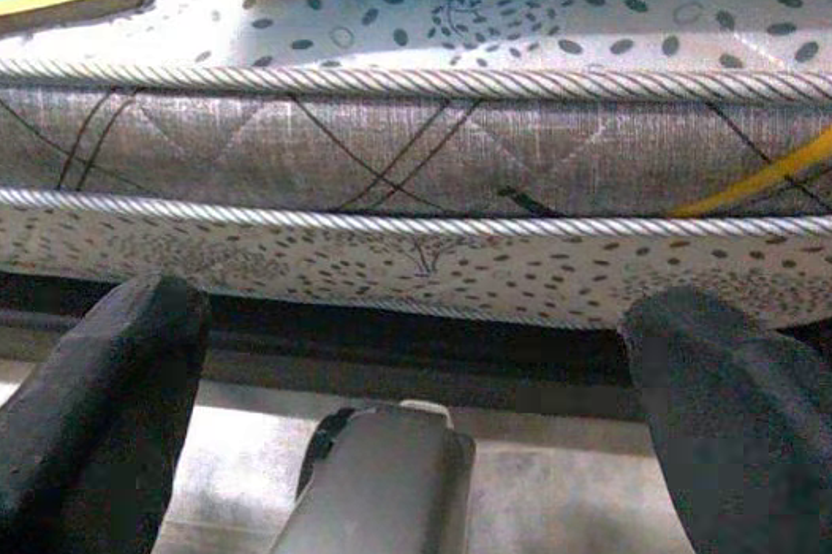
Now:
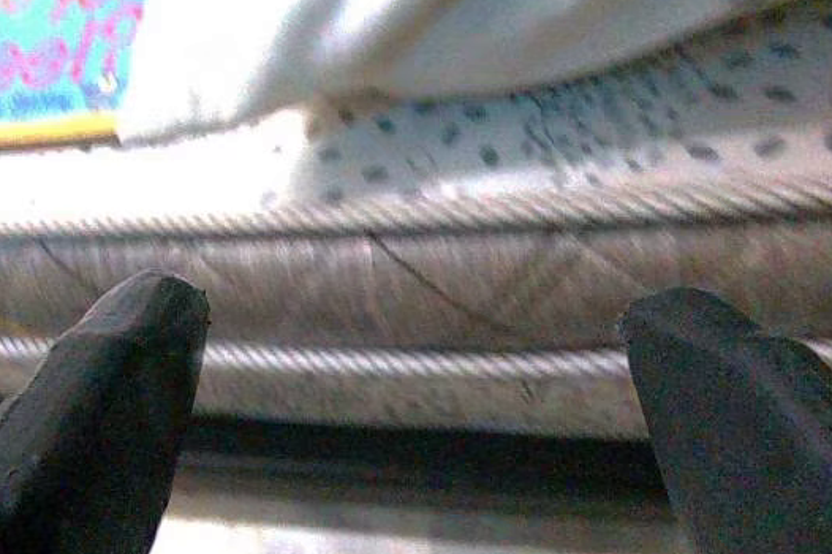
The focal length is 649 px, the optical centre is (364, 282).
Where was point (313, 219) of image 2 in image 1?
[244, 77]
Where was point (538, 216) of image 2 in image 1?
[434, 88]
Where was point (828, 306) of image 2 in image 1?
[652, 182]
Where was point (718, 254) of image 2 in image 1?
[571, 131]
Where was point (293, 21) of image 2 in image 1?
out of view
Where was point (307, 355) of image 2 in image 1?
[231, 210]
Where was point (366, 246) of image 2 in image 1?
[287, 105]
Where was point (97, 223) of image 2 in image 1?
[43, 68]
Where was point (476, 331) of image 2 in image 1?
[377, 189]
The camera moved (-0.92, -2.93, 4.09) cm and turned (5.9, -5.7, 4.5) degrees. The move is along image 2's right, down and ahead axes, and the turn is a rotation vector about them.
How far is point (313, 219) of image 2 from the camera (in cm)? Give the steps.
Match in image 1: (244, 77)
Lens distortion: small
Corrected for the turn = (244, 77) rotated by (-5.9, 5.7, -4.5) degrees = (300, 158)
Disparity in y = 158 - 219 = -61 px
Pixels from centre = 158 - 282 = -124 px
Depth = (focal length * move down - pixels from centre * move ahead) / disparity = (649 * (-2.93) - (-124) * 4.09) / (-61) = (-1901.57 - (-507.16)) / (-61) = -1394.41 / (-61) = 22.9 cm
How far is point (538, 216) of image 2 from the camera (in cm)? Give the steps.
Match in image 1: (434, 88)
Lens distortion: small
Corrected for the turn = (434, 88) rotated by (-5.9, 5.7, -4.5) degrees = (485, 149)
Disparity in y = 149 - 216 = -67 px
Pixels from centre = 149 - 282 = -133 px
Depth = (focal length * move down - pixels from centre * move ahead) / disparity = (649 * (-2.93) - (-133) * 4.09) / (-67) = (-1901.57 - (-543.97)) / (-67) = -1357.6 / (-67) = 20.3 cm
